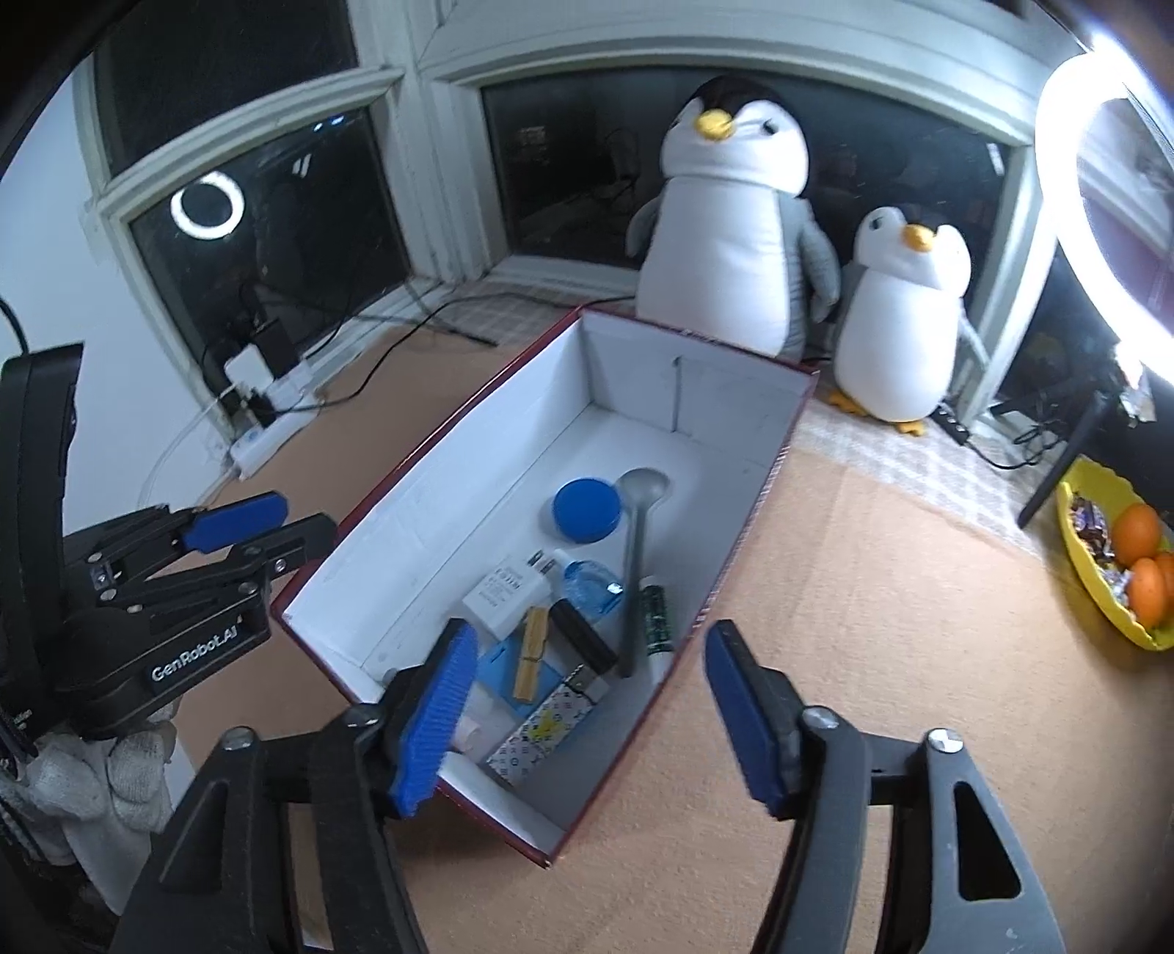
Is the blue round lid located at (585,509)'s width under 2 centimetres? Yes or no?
no

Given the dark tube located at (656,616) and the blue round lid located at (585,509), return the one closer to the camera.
the dark tube

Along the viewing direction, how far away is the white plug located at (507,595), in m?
0.268 metres

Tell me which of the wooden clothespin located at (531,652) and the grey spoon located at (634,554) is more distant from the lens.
the grey spoon

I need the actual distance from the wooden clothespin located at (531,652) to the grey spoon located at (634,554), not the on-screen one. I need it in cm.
9.8 centimetres

